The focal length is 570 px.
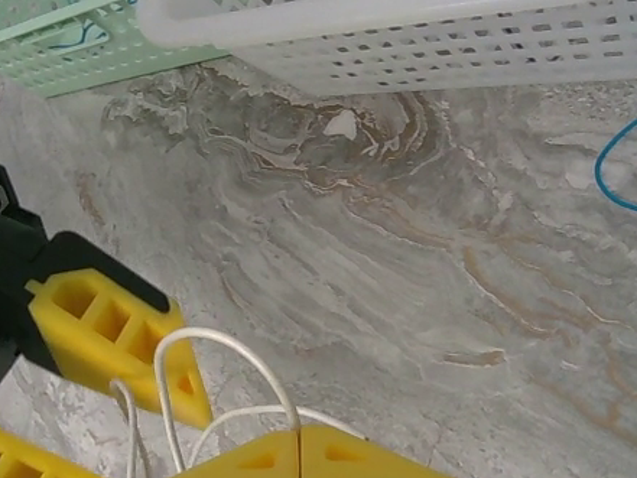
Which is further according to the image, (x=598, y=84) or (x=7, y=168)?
(x=7, y=168)

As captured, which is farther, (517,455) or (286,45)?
(286,45)

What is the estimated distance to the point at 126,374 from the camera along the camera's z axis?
0.502 ft

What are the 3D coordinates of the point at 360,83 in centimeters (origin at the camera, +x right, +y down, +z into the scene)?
(2.1, -8.0, 28.9)

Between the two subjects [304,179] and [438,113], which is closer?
[438,113]

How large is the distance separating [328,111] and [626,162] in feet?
0.512

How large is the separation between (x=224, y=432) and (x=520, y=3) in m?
0.224

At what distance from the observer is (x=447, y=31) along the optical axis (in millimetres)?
215

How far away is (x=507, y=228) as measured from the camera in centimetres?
24.9

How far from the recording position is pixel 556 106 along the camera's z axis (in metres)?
0.260

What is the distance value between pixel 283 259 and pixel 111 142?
0.199m

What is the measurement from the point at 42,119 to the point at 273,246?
0.300 m

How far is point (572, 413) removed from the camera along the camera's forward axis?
0.210 meters

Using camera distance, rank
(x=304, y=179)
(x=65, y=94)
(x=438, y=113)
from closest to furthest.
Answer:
1. (x=438, y=113)
2. (x=304, y=179)
3. (x=65, y=94)

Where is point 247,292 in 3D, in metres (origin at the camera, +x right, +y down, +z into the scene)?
(-0.038, 0.029, 0.303)

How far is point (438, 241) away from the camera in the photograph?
0.860ft

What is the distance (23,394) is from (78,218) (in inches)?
4.98

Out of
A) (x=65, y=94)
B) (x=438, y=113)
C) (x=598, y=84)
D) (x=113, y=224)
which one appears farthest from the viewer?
(x=65, y=94)

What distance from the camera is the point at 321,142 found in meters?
0.319

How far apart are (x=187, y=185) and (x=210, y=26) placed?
5.71 inches

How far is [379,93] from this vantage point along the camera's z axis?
31.3 cm

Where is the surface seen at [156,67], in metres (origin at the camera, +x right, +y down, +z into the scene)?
(-0.120, -0.127, 0.413)

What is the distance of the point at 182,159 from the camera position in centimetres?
37.2
